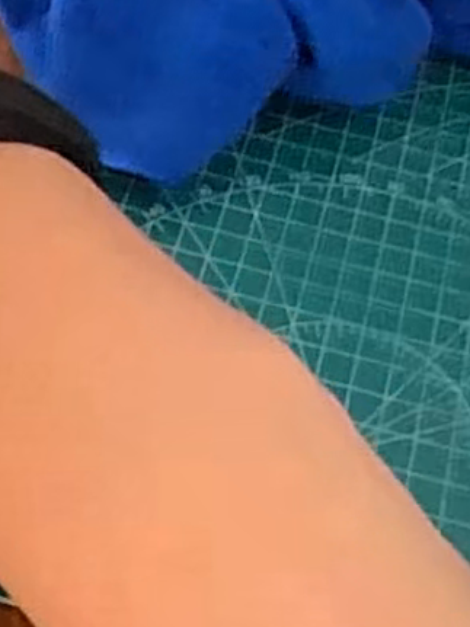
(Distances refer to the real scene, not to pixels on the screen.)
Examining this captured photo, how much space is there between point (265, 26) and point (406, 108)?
60 millimetres

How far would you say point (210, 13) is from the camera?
1.022ft

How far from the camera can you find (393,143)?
0.33 metres

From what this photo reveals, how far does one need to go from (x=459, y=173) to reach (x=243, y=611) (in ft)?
0.73

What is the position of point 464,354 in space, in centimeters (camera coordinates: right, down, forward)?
(6.6, 1.1, 29.6)

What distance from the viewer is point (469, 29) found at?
13.27 inches

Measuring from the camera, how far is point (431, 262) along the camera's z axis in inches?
12.24

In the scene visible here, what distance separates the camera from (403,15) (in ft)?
1.07

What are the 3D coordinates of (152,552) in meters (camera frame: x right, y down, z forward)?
(-0.011, 0.031, 0.135)

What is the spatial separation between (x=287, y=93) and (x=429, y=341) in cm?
8.9

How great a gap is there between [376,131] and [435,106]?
24 millimetres

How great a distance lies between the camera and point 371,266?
1.013 feet

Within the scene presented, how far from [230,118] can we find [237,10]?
0.03 metres

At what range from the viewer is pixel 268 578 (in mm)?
134

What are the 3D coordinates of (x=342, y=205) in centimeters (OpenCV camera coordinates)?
(3.4, -3.4, 31.9)

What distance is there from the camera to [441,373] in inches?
11.49

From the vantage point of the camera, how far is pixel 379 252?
1.023 ft

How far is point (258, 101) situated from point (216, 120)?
1.5cm
